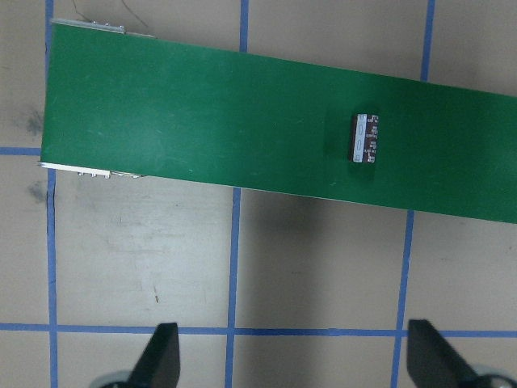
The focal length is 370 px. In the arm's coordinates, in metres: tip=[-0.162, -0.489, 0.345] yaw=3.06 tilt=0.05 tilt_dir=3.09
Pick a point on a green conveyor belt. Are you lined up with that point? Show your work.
Green conveyor belt: pixel (139, 105)
Going straight down, the gripper lands at: (256, 211)
Gap right in the image ≈ -0.132 m
Gap up in the image ≈ 0.132 m
Image right, in the arm's axes = (cos(yaw), sin(yaw)) = (cos(3.06), sin(3.06)) = (-0.997, 0.082)
Image up, in the arm's axes = (-sin(yaw), cos(yaw)) = (-0.082, -0.997)
Move = gap right · image right + gap up · image up = -0.132 · (-0.997, 0.082) + 0.132 · (-0.082, -0.997) = (0.121, -0.142) m
New position = tip + move = (-0.162, -0.489) + (0.121, -0.142) = (-0.041, -0.631) m
Length of the move = √(0.121² + (-0.142)²) = 0.187 m
Lined up (within 0.02 m)? 0.187 ≥ 0.02, so no
